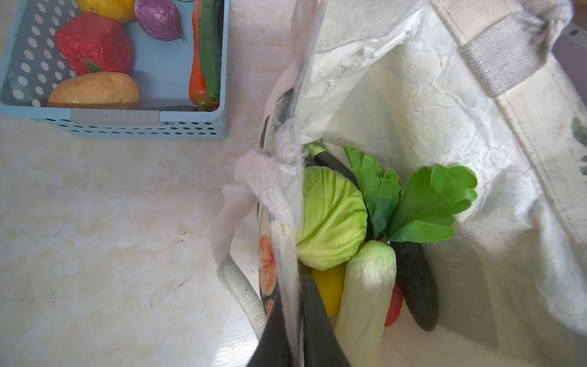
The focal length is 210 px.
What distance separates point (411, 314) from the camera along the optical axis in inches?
9.59

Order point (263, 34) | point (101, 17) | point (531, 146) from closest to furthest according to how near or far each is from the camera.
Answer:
point (531, 146) → point (101, 17) → point (263, 34)

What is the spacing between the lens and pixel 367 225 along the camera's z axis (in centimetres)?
21.3

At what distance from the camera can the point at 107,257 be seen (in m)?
0.248

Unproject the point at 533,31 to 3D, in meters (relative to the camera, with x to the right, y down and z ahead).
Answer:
(0.138, -0.078, 0.119)

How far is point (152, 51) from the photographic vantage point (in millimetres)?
314

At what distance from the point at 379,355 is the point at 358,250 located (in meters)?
0.094

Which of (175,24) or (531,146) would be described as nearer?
(531,146)

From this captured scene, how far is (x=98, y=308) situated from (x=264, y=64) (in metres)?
0.381

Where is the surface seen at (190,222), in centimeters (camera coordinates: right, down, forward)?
(-14.1, 5.9, 27.2)

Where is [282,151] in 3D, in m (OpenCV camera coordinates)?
(-0.005, -0.008, 0.072)

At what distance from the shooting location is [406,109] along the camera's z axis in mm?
179

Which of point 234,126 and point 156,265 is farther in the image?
point 234,126

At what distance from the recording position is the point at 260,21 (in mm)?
368

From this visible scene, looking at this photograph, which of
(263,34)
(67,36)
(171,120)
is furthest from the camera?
(263,34)

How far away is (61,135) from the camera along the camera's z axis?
26.9 centimetres

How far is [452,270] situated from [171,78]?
431mm

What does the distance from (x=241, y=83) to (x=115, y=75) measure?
157 millimetres

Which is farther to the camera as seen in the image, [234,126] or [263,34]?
[263,34]

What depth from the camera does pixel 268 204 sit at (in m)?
0.070

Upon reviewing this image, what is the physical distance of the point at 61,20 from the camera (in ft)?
0.824

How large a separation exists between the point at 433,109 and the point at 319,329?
168mm

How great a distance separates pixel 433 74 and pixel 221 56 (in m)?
0.228
